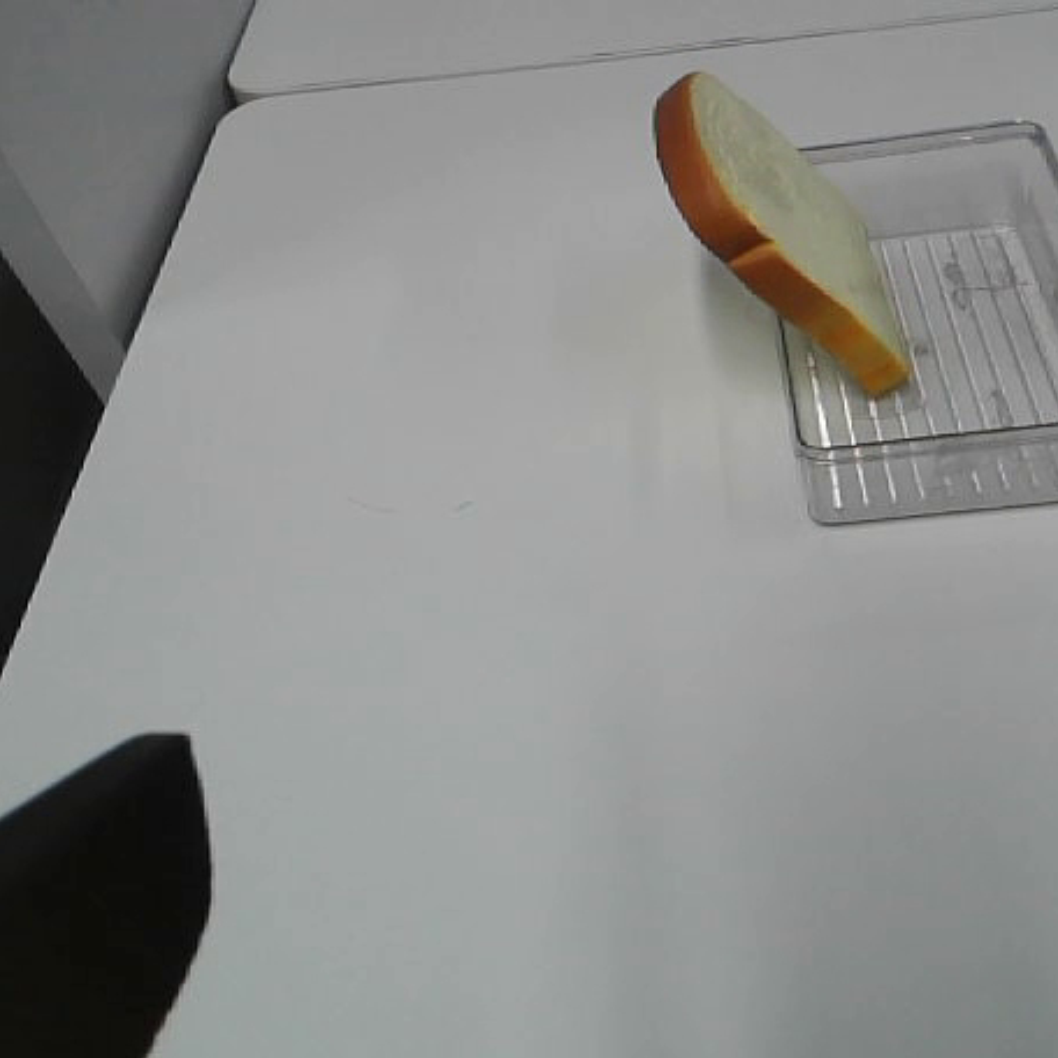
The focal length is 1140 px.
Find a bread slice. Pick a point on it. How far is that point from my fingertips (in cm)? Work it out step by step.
Where the fingertips would meet: at (658, 806), depth ≈ 12.1 cm
Bread slice: at (752, 198), depth ≈ 43.3 cm
Ahead = object depth - fingertip depth = 43.3 - 12.1 = 31.2 cm
Right of the fingertips ≈ 3.5 cm
Down from the fingertips ≈ -14.8 cm
Total distance = √(ahead² + right² + down²) = √(31.2² + 3.5² + (-14.8)²) = 34.7 cm
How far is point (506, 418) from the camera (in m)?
0.503
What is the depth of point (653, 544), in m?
0.451
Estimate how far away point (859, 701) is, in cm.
39.7
